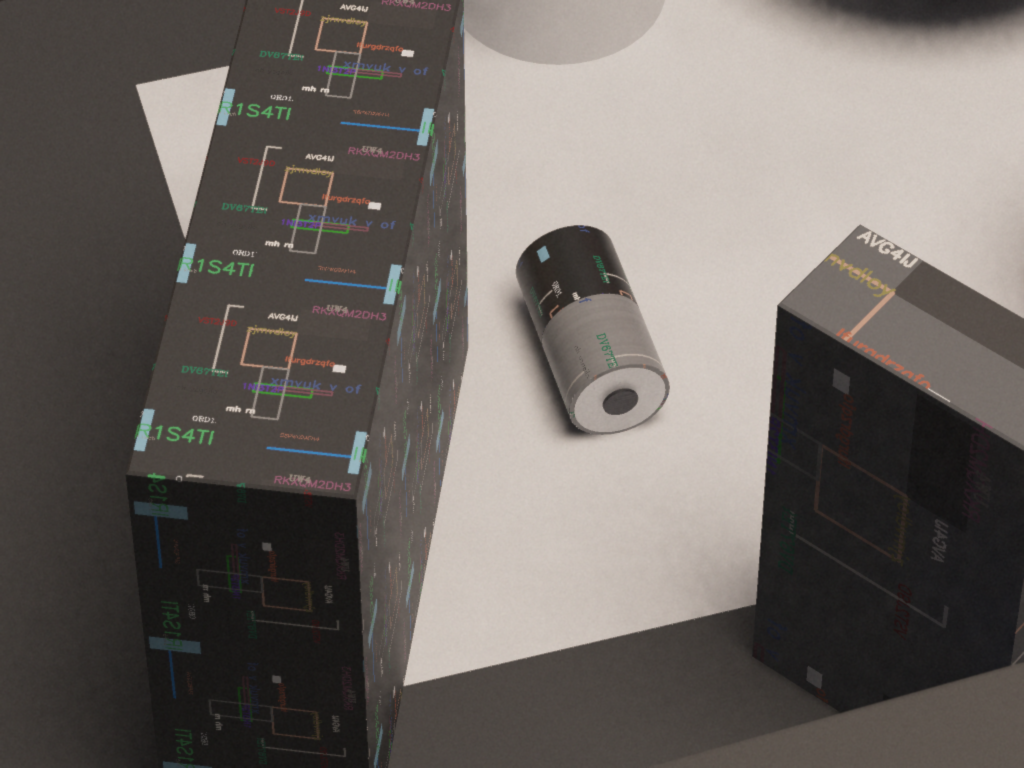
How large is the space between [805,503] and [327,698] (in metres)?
0.148

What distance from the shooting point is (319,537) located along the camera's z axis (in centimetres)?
111.8

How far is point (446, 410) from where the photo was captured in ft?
4.280

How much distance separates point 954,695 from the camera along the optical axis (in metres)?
0.572

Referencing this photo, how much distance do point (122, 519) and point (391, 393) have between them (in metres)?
0.179

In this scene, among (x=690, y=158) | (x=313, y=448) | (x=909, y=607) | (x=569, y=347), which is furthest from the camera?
(x=690, y=158)

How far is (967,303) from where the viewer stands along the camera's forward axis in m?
1.148

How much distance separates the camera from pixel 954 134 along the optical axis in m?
1.413

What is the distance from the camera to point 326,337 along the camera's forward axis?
1.138 metres

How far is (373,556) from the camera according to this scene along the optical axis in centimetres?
115.4

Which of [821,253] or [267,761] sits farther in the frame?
[821,253]

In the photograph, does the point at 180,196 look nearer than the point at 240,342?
No

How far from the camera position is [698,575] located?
129.3cm

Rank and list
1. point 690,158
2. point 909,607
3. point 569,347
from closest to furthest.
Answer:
point 909,607 < point 569,347 < point 690,158

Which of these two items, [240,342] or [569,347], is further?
[569,347]

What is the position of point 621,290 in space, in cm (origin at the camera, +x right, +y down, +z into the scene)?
(3.4, -2.9, 132.9)

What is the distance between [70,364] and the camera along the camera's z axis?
134.8cm

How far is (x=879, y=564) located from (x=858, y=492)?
2.7cm

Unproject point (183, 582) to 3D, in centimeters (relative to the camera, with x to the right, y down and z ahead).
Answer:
(-8.9, 5.4, 114.2)

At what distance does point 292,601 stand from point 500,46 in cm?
34.5

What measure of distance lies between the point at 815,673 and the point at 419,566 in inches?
4.87

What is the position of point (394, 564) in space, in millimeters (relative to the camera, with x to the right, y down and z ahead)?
(-34, 52, 1207)
